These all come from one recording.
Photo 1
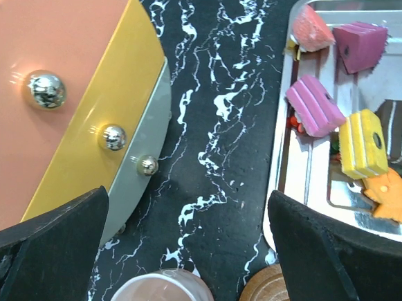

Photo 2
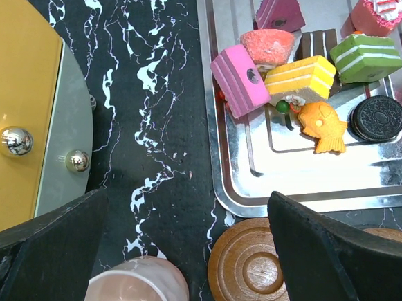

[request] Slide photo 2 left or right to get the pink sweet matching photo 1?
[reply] right
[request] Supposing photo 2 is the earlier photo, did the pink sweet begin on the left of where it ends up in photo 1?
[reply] yes
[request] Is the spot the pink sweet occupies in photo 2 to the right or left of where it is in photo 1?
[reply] left
